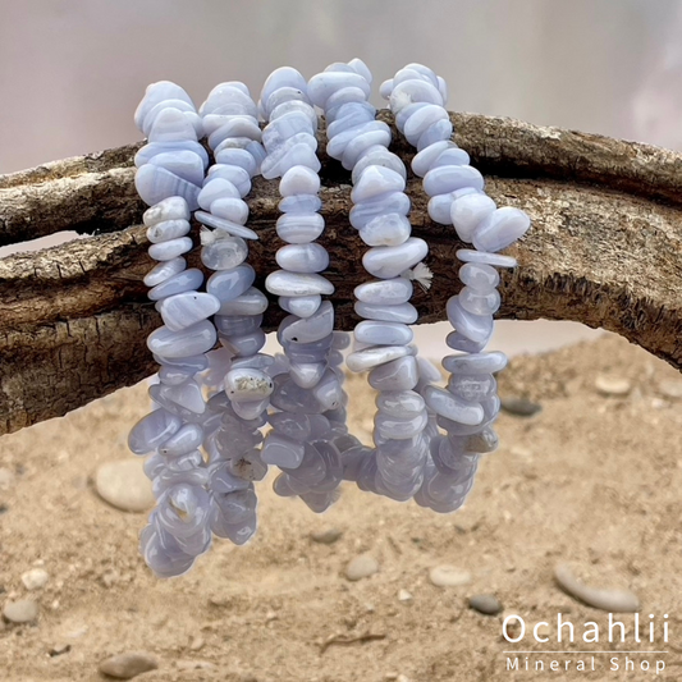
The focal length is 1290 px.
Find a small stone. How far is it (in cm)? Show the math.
Pixel: (124, 485)
Edges: (99, 467), (152, 506)
Apparent size = sqrt((152 - 99)^2 + (506 - 467)^2) = 66 px
True size ≈ 1.5 cm
Depth = focal length * true size / apparent size = 1290 * 1.5 / 66 = 29.3 cm
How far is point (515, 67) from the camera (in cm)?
31.5
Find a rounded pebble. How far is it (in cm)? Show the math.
Pixel: (128, 664)
Edges: (97, 668), (156, 662)
Apparent size = sqrt((156 - 97)^2 + (668 - 662)^2) = 59 px
True size ≈ 1.1 cm
Depth = focal length * true size / apparent size = 1290 * 1.1 / 59 = 24.1 cm
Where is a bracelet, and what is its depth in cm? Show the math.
Pixel: (470, 302)
Edges: (431, 72), (462, 502)
Apparent size = sqrt((462 - 431)^2 + (502 - 72)^2) = 431 px
True size ≈ 6.0 cm
Depth = focal length * true size / apparent size = 1290 * 6.0 / 431 = 18.0 cm
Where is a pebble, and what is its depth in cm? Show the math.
Pixel: (596, 593)
Edges: (554, 576), (639, 609)
Apparent size = sqrt((639 - 554)^2 + (609 - 576)^2) = 91 px
True size ≈ 1.8 cm
Depth = focal length * true size / apparent size = 1290 * 1.8 / 91 = 25.5 cm
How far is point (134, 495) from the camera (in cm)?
28.6
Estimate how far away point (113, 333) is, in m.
0.18
